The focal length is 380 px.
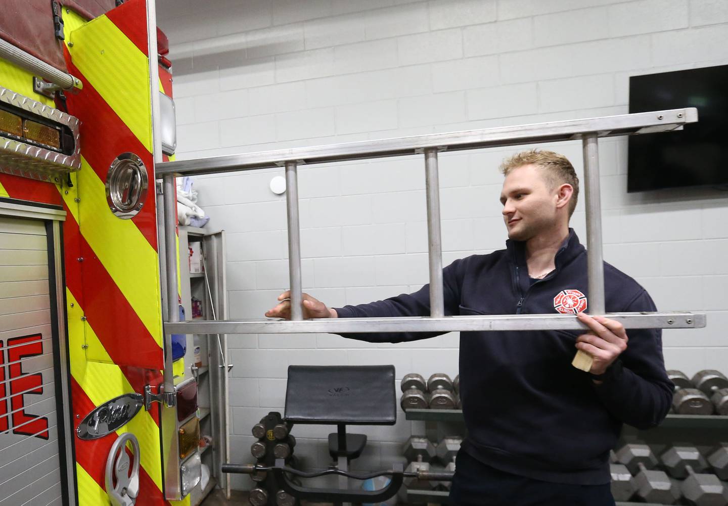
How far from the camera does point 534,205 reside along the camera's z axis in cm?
107

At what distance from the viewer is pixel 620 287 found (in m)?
1.01

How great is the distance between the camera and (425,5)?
236cm

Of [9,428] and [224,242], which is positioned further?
[224,242]

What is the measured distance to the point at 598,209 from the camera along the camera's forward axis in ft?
2.29

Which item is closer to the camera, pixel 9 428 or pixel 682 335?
pixel 9 428

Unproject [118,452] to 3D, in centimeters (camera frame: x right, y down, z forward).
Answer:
(-61, 50, 95)

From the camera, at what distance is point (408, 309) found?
1264mm

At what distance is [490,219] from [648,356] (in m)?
1.44

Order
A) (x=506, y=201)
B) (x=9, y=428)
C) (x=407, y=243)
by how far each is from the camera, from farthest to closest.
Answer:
(x=407, y=243) → (x=506, y=201) → (x=9, y=428)

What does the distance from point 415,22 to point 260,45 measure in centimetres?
104

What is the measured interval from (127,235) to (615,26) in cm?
268

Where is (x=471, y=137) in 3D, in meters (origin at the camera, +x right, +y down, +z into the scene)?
(0.21, -0.22, 0.73)

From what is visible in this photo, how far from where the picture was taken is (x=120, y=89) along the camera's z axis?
89 cm

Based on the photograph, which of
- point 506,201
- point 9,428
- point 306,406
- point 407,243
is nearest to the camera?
point 9,428

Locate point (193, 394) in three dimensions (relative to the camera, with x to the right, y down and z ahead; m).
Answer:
(-0.45, 0.37, 1.02)

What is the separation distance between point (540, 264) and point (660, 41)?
6.33 ft

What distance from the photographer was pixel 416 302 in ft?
4.19

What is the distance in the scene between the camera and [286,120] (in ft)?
8.40

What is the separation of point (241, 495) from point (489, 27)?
340 cm

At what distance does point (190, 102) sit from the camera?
2691 millimetres

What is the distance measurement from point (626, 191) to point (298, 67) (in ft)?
7.09

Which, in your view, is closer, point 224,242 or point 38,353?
point 38,353
